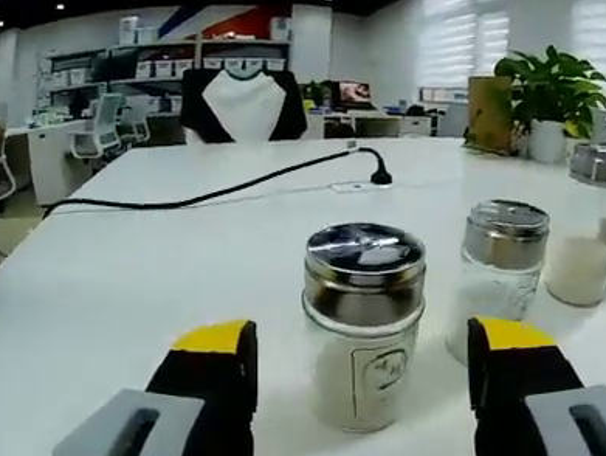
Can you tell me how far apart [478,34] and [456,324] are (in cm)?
363.1

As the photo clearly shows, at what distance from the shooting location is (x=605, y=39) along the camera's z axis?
1276 millimetres

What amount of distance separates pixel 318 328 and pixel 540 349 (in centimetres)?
7.4

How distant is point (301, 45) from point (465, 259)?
5303 millimetres

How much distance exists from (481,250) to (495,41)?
3414 millimetres

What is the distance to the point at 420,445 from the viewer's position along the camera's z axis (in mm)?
115

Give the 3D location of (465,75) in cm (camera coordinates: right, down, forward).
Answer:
(175.4, -166.0, 295.1)

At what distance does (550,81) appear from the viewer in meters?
0.637

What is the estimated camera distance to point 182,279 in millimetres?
254

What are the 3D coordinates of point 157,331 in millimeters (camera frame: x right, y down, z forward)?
(-98, 70, 193)

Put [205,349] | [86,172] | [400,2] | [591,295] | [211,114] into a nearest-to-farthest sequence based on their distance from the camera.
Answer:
[205,349] < [591,295] < [211,114] < [86,172] < [400,2]

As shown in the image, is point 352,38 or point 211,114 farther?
point 352,38

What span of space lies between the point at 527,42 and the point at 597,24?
2.509 feet

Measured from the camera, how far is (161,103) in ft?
14.261

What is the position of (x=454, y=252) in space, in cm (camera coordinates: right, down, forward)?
(14.5, 2.6, 29.0)

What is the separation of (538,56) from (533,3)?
20.87 inches

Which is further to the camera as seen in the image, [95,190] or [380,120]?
[380,120]

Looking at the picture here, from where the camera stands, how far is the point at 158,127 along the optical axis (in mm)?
4029

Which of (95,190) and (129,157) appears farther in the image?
(129,157)

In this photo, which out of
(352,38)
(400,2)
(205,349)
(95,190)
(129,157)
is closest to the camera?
(205,349)

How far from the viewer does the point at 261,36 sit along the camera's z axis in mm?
4510

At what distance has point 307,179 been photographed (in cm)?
56.2

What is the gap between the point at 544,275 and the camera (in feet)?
0.746
